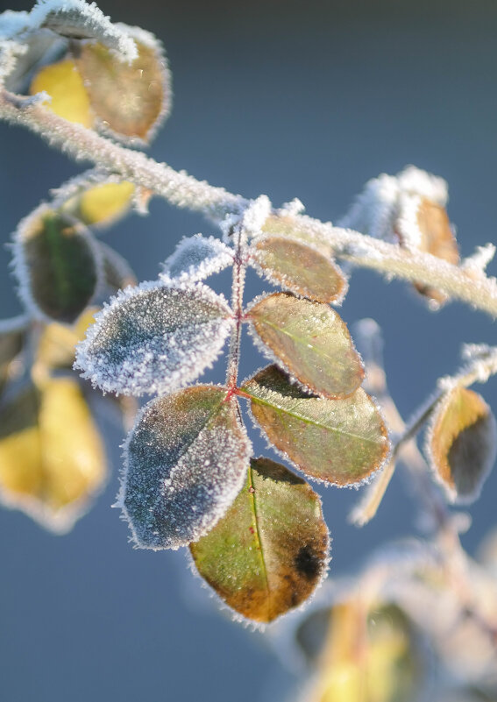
What's the camera depth reading for pixel (211, 408) (inches)? Round it.
=> Its depth is about 5 inches.
What's the distance to the frosted leaf near (182, 466) from the camera position (inches)? Round it.
=> That's 5 inches.
Find the distance between pixel (243, 554) and the camera. [inches] Round it.
=> Pixel (243, 554) sits about 5 inches away.
depth from camera for pixel (237, 386)
[inches] Round it.
=> Somewhere near 5 inches.
What is the distance between pixel (237, 386) and pixel (243, 554), measured point to point (inches)? Round it.
=> 1 inch or so.
